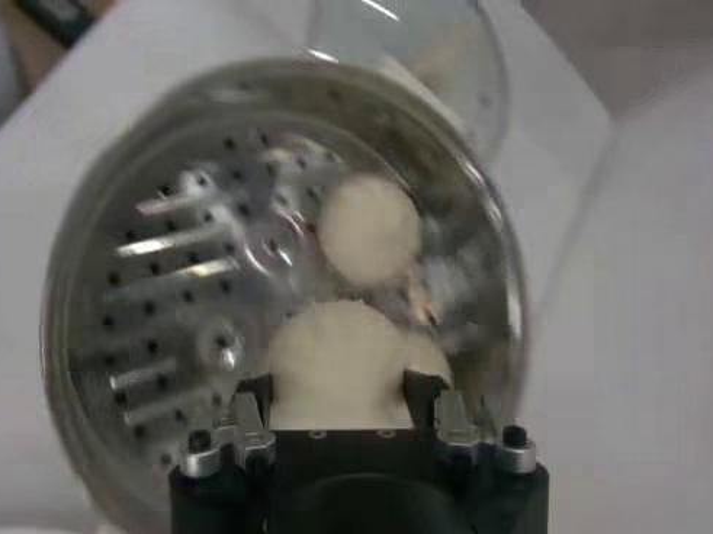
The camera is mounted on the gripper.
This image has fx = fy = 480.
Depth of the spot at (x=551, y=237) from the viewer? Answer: 65 cm
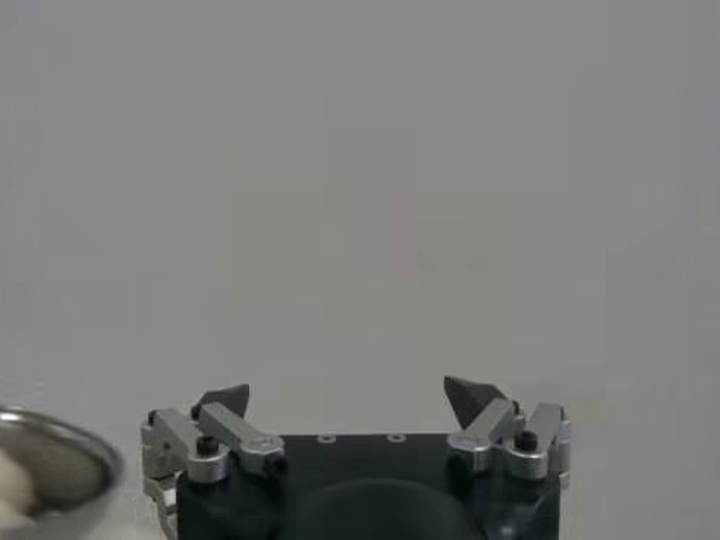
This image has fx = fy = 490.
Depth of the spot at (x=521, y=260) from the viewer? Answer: 62 cm
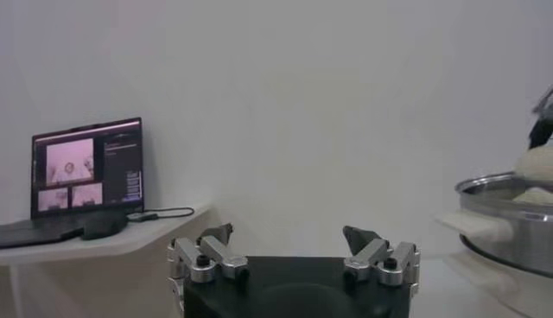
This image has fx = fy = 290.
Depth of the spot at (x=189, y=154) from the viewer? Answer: 81 cm
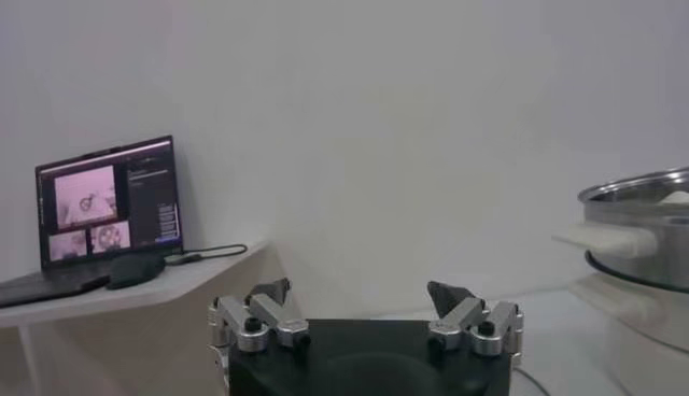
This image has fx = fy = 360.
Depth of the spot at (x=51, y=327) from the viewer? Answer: 89 cm
